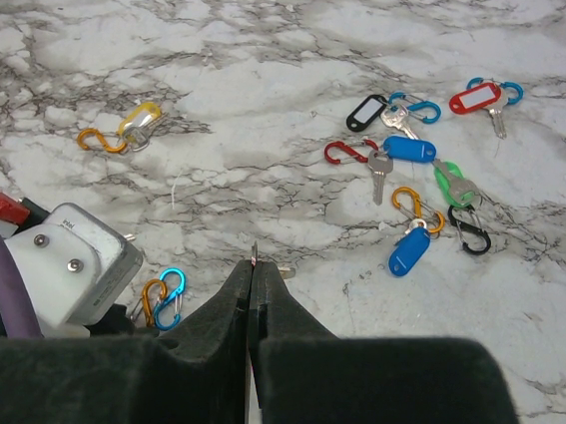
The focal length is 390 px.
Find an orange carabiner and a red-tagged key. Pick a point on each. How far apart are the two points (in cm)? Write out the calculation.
Orange carabiner: pixel (86, 133), depth ~ 40.0 cm
Red-tagged key: pixel (483, 94), depth ~ 38.1 cm
Difference across the image ~ 39.8 cm
Depth difference = 40.0 - 38.1 = 1.9 cm
Total distance = sqrt(difference across the image**2 + depth difference**2) = sqrt(39.8**2 + 1.9**2) = 39.8 cm
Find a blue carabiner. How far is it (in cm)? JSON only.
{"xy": [421, 104], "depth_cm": 38.4}
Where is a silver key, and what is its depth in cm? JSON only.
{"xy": [378, 163], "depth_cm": 36.4}
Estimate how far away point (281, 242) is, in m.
0.345
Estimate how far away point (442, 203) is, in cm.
35.0
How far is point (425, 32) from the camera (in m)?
0.425
